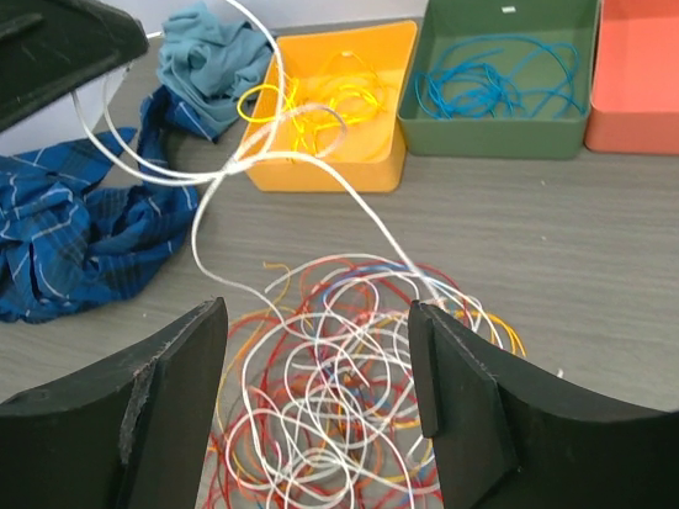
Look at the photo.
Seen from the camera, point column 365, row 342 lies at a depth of 44.9 cm.
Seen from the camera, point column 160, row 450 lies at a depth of 9.3 cm.
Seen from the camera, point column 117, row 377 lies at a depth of 8.4 cm.
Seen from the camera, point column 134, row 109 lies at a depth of 75.4 cm.
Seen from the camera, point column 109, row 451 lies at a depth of 7.1 cm.
